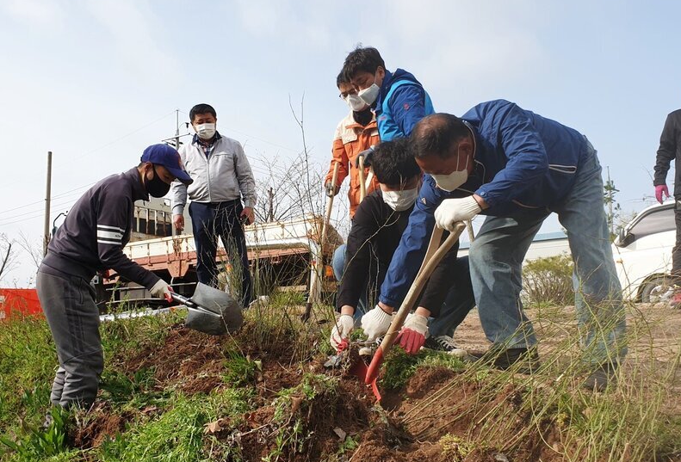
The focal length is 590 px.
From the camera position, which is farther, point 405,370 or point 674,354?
point 405,370

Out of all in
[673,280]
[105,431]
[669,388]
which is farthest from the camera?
[105,431]

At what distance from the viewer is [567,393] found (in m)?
2.22

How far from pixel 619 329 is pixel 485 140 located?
1304mm

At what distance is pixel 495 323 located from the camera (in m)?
3.29

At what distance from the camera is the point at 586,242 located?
327 cm

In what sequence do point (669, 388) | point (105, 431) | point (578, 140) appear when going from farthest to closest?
point (578, 140) → point (105, 431) → point (669, 388)

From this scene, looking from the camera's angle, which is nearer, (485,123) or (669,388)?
(669,388)

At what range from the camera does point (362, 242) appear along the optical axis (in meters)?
3.84

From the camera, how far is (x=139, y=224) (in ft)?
43.6

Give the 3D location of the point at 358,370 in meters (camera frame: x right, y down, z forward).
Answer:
(0.09, 0.69, 2.93)

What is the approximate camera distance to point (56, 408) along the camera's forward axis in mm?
3030

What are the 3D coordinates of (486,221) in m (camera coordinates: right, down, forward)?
(0.86, -0.06, 3.53)

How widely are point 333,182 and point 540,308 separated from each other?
2873 millimetres

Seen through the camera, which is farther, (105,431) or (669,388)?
(105,431)

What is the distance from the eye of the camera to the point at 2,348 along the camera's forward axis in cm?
453

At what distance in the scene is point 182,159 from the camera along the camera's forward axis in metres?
5.35

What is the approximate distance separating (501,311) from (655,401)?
1396 millimetres

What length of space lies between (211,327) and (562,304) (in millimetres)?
1817

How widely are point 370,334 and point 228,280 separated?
1.27 meters

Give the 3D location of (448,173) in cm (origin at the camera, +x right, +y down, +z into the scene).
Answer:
(56, -30, 313)

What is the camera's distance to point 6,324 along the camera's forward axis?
17.1ft

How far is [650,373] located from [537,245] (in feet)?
45.8
